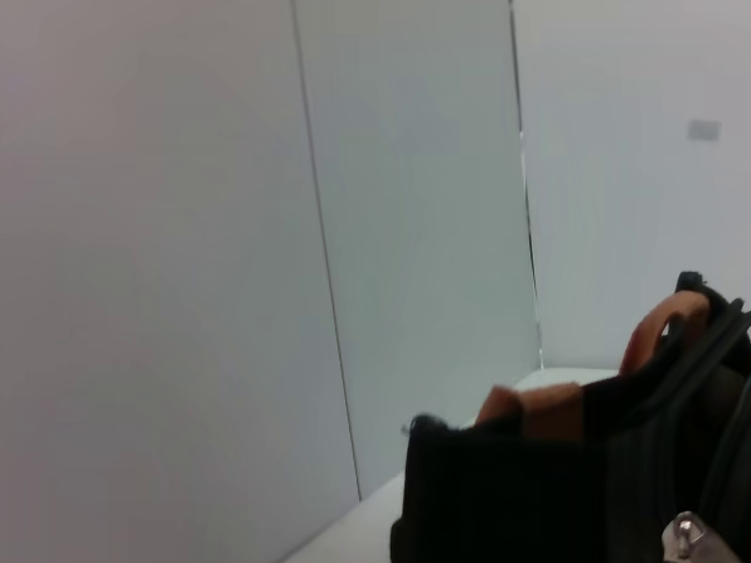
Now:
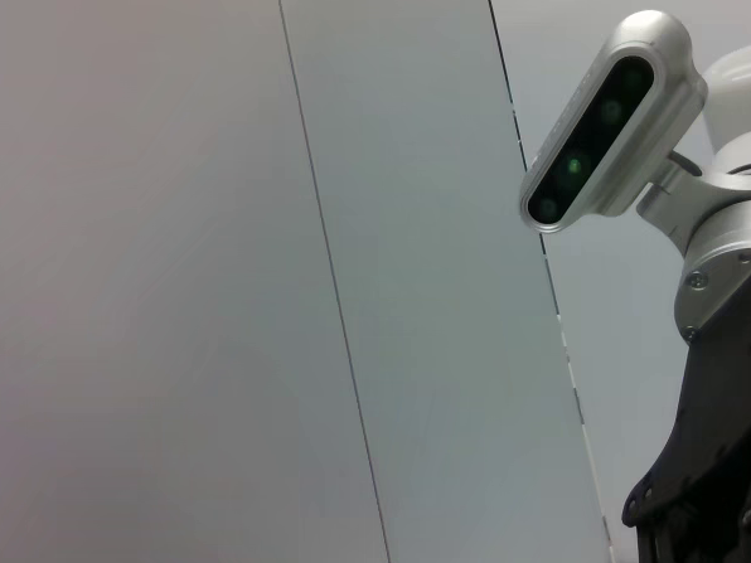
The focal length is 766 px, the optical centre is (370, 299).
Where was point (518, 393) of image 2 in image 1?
[472, 195]
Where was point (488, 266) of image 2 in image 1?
[456, 57]
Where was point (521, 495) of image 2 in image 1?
[464, 294]
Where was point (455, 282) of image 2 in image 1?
[421, 71]
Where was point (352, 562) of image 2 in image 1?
[300, 341]
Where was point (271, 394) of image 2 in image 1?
[225, 168]
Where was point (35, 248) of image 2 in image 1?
out of view
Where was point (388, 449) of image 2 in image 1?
[342, 237]
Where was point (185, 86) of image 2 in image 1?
out of view
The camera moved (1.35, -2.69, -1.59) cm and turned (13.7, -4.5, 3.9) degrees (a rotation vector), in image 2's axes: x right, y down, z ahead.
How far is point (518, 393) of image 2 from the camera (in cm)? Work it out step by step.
Same point in image 1: (472, 195)
Lens distortion: small
With the camera's turn undone = (472, 195) rotated by (-13.7, 4.5, -3.9) degrees = (532, 370)
Shift in y = 370 - 393 = -23 px
Pixels from centre = 370 - 299 = 71 px
Depth = (focal length · move down - pixels from centre · move ahead) / shift = (766 · (-2.69) - 71 · (-1.59)) / (-23) = (-2060.54 - (-112.89)) / (-23) = -1947.65 / (-23) = 84.7 cm
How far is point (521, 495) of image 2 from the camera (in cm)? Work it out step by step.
Same point in image 1: (464, 294)
Lens distortion: small
With the camera's turn undone = (464, 294) rotated by (-13.7, 4.5, -3.9) degrees = (535, 473)
Shift in y = 473 - 495 = -22 px
Pixels from centre = 473 - 299 = 174 px
Depth = (focal length · move down - pixels from centre · move ahead) / shift = (766 · (-2.69) - 174 · (-1.59)) / (-22) = (-2060.54 - (-276.66)) / (-22) = -1783.88 / (-22) = 81.1 cm
